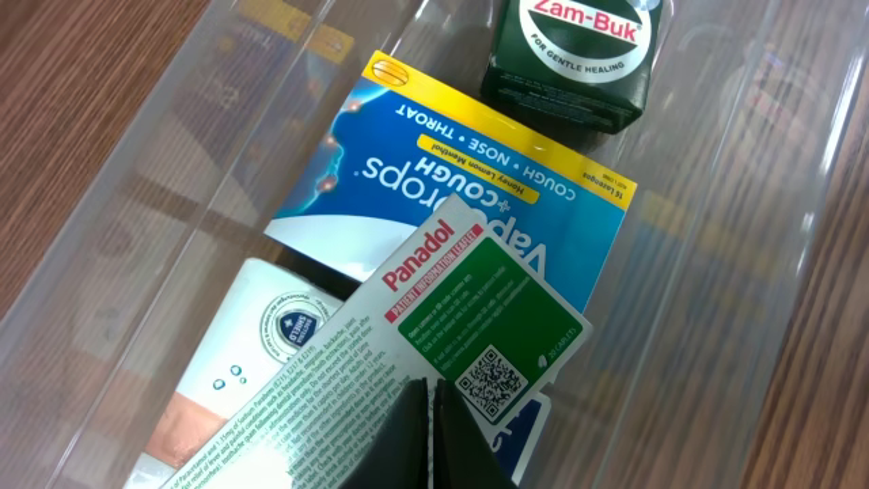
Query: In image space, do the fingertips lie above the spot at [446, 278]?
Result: no
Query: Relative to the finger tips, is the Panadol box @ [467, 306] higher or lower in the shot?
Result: higher
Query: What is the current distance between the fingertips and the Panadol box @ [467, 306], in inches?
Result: 1.0
